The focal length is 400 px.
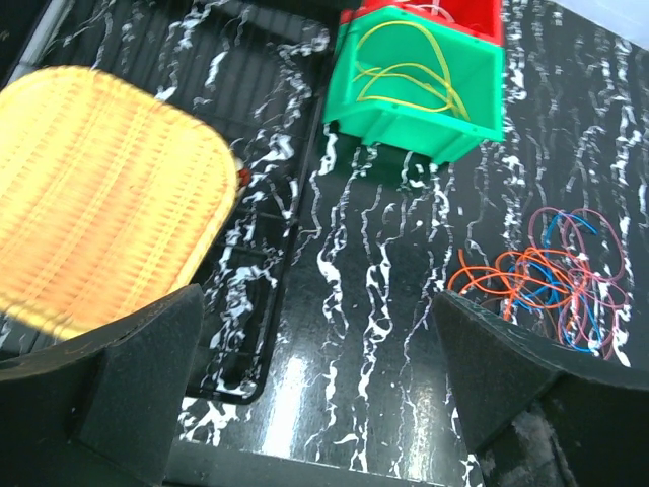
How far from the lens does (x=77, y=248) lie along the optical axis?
30.3cm

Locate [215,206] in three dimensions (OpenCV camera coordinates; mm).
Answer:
(-90, -33, 322)

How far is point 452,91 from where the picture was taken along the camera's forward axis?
0.453 metres

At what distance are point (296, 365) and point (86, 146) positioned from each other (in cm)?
26.2

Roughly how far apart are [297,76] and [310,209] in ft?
0.516

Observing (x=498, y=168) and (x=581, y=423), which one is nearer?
(x=581, y=423)

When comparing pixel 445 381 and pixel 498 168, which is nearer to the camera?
pixel 445 381

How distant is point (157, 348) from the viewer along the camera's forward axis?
109mm

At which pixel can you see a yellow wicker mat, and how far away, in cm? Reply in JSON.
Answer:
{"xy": [101, 192], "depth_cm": 32.1}

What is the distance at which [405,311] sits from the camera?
1.355 ft

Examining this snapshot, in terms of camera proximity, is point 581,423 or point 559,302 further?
point 559,302

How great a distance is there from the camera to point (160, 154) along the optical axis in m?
0.334

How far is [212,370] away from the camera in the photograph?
346 mm

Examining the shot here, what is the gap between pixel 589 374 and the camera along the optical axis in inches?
2.75

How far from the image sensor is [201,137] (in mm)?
336

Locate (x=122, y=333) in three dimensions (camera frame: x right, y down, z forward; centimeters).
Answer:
(-5.0, 2.1, 9.6)

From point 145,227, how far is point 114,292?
56mm

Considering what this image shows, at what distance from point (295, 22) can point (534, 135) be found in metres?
0.346
